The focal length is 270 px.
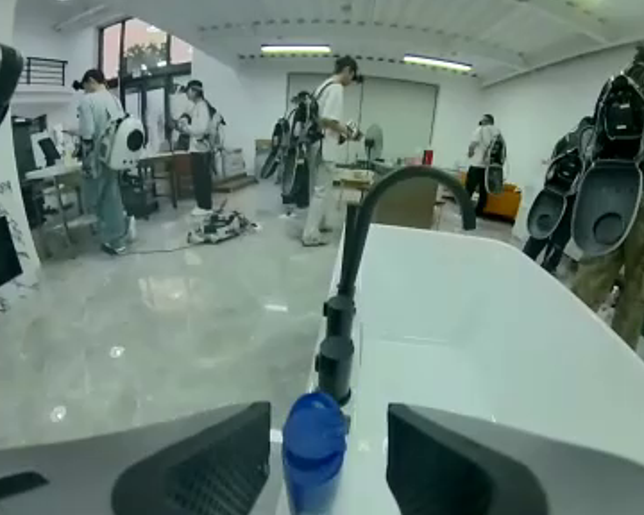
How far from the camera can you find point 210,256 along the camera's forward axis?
2.25 meters

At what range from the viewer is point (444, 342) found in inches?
43.26

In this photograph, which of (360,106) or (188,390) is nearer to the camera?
(188,390)

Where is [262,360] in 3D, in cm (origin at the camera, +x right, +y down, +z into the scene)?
(-28.3, 48.4, 120.6)

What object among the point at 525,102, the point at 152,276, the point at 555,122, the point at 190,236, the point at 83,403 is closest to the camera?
the point at 83,403

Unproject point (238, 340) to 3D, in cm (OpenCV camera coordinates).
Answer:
(-43.0, 42.8, 132.2)

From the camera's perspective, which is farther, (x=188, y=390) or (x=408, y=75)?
(x=408, y=75)

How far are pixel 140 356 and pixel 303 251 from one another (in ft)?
5.48

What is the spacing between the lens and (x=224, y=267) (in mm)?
2099

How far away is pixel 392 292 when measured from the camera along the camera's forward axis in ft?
3.68

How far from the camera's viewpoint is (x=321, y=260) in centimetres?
236.5

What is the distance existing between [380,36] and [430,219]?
3.77 m

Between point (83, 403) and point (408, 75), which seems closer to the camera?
point (83, 403)

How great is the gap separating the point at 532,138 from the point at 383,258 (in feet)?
16.01

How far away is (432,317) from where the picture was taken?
1.11 metres

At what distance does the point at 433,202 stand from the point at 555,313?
1689 millimetres

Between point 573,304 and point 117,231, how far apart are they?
10.073 ft

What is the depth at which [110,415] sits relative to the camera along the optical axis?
2.610ft

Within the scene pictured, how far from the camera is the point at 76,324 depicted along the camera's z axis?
123.7 centimetres

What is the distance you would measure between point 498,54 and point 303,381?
5.80m

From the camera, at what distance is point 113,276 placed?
179.7 cm

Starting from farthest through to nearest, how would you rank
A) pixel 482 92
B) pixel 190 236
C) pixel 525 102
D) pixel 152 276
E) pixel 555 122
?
pixel 482 92
pixel 525 102
pixel 555 122
pixel 190 236
pixel 152 276

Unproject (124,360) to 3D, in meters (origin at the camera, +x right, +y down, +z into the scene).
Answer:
(-0.953, 0.486, 1.077)
